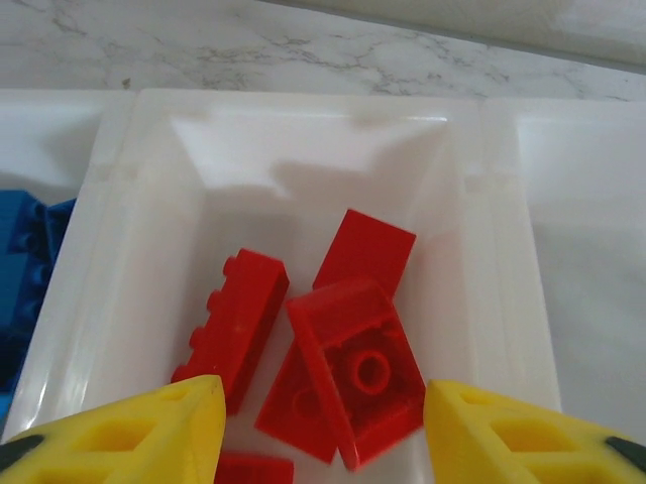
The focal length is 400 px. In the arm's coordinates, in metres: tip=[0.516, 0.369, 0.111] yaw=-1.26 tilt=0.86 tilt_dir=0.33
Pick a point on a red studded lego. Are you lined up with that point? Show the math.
Red studded lego: pixel (238, 468)
Spot straight below the gripper: (327, 406)
Gap right in the image ≈ -0.033 m
Gap up in the image ≈ -0.020 m
Image right, in the arm's axes = (cos(yaw), sin(yaw)) = (cos(-1.26), sin(-1.26)) = (0.306, -0.952)
Image up, in the arm's axes = (-sin(yaw), cos(yaw)) = (0.952, 0.306)
Move = gap right · image right + gap up · image up = -0.033 · (0.306, -0.952) + (-0.020) · (0.952, 0.306) = (-0.029, 0.025) m
Target = tip + move = (0.516, 0.369) + (-0.029, 0.025) = (0.487, 0.394) m
Length of the move = √((-0.029)² + 0.025²) = 0.038 m
Lined up (within 0.02 m)? 0.038 ≥ 0.02, so no
